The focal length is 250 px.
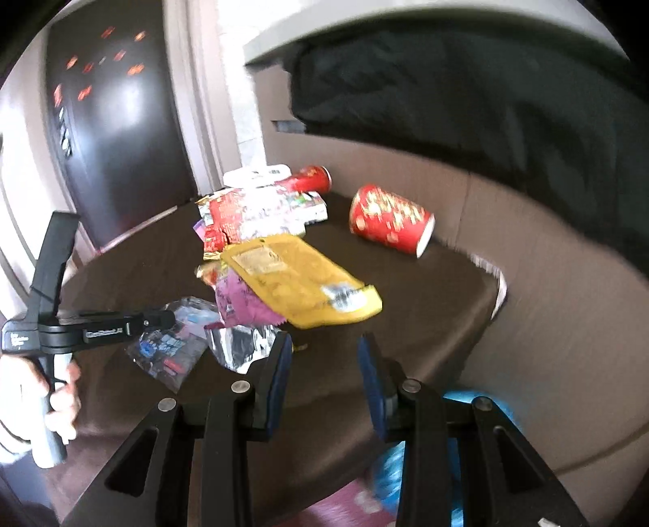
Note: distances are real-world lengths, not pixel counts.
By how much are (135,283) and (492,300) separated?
1.456 feet

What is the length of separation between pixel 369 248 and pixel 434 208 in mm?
102

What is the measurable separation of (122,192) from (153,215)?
1.105 feet

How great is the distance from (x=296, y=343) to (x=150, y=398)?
13.7 centimetres

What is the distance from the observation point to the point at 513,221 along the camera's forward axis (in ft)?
0.665

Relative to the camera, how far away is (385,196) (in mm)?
257

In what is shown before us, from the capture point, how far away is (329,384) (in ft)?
0.546

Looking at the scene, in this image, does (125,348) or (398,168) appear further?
(398,168)

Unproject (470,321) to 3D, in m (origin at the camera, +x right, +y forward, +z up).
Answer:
(0.139, 0.203, -0.043)

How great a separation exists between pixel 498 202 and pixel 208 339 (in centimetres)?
31.0

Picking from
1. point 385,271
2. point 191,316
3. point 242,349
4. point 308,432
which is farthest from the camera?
point 385,271

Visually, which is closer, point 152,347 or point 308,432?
point 308,432

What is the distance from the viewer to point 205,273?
25.7 cm

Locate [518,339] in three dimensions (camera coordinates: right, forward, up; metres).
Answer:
(0.258, 0.246, -0.084)

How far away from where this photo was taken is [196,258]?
294 mm

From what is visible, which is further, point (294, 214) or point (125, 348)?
point (294, 214)

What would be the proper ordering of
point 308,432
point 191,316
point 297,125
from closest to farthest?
point 308,432, point 191,316, point 297,125

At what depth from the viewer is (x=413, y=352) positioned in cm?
18.0

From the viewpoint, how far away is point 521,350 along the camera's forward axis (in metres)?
0.246

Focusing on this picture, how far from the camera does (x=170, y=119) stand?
4.250 feet

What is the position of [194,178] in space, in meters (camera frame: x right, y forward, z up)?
(-1.007, 1.675, 0.768)

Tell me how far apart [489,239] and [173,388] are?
0.347 m

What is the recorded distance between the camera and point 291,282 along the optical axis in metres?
0.202
